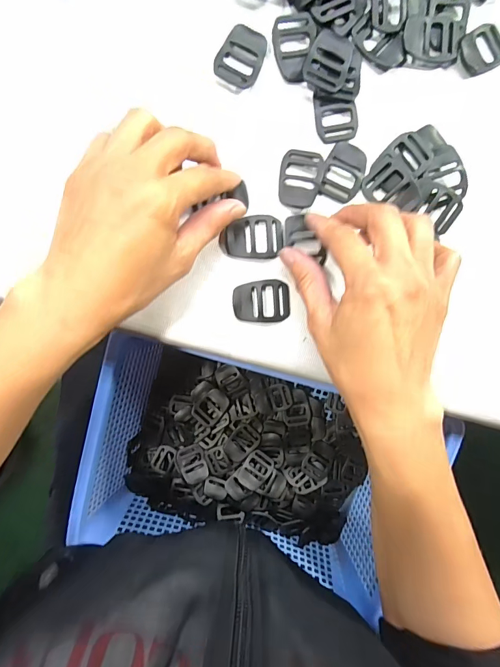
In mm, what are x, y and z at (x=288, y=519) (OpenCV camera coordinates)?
(42, 202, 407)

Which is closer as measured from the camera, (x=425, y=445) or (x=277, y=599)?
(x=425, y=445)

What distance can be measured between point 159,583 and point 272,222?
0.241 m

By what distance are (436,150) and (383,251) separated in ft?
0.334

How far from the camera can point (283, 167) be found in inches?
9.93

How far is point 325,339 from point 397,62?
0.199 m

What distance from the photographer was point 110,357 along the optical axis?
0.310m

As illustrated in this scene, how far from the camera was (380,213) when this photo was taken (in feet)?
0.694

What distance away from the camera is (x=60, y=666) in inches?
6.54

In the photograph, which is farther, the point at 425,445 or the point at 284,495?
the point at 284,495

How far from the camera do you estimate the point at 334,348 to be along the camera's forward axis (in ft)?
0.694

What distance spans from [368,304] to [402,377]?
4.5 cm

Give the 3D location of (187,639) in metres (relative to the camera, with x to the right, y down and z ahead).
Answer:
(-0.032, 0.158, 0.193)

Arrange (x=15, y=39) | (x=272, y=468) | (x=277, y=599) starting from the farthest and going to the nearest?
(x=15, y=39) > (x=272, y=468) > (x=277, y=599)

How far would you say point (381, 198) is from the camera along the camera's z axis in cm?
25.8

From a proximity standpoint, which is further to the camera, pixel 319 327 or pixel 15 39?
pixel 15 39

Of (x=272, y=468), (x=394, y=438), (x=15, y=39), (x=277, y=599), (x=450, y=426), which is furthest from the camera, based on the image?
(x=15, y=39)

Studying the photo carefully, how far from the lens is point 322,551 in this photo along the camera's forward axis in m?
0.422

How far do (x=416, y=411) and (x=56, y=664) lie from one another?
0.212m

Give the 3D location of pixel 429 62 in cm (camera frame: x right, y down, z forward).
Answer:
(12.4, -18.7, 25.8)

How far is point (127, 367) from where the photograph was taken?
33.8 cm

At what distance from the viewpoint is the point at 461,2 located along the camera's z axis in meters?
0.255

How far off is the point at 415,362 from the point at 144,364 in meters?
0.255
